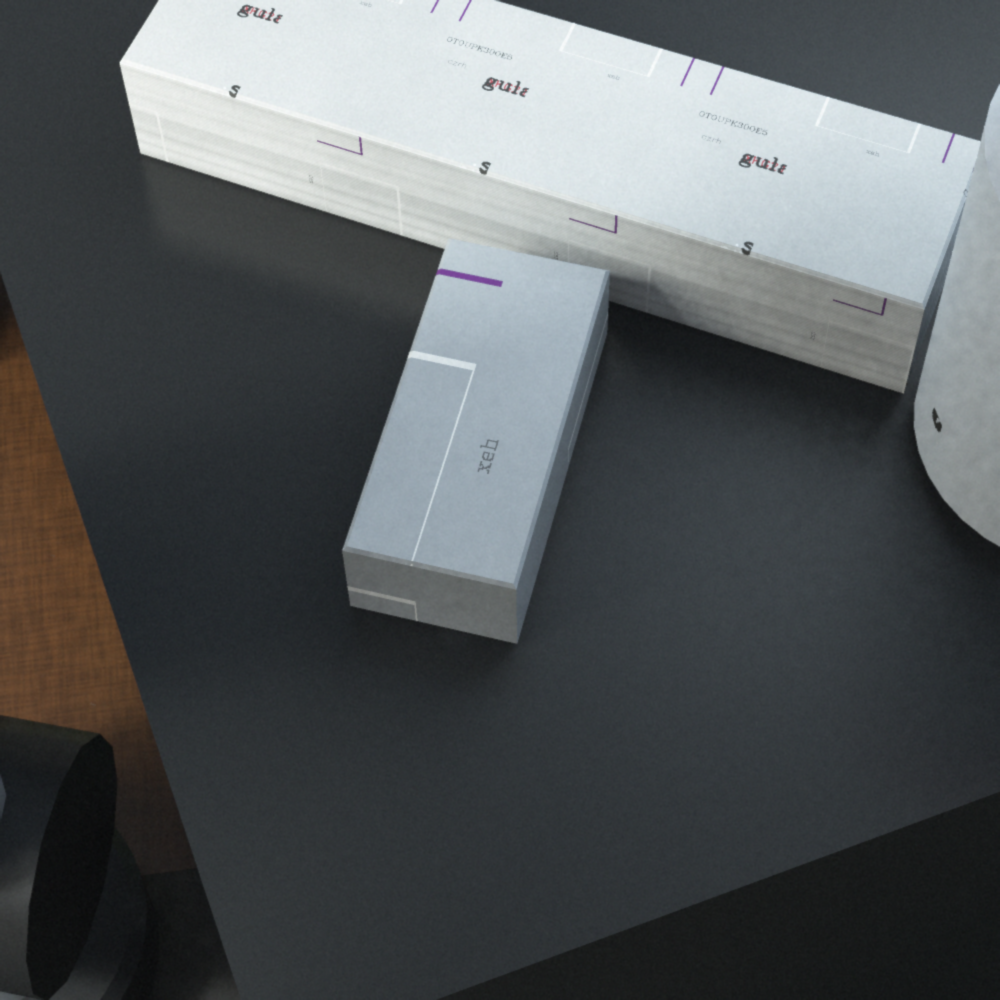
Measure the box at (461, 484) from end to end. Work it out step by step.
Real size: about 8.6 cm
Endpoints: (422, 621), (528, 255)
Apparent size = sqrt((528 - 422)^2 + (621 - 255)^2) = 381 px
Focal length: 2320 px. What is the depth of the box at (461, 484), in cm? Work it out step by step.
Depth = focal length * real size / apparent size = 2320 * 8.6 / 381 = 52.4 cm
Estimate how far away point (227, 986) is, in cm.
72.4
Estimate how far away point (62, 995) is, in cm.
68.7
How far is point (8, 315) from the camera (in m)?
0.855
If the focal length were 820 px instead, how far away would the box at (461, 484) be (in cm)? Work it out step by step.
Depth = focal length * real size / apparent size = 820 * 8.6 / 381 = 18.5 cm
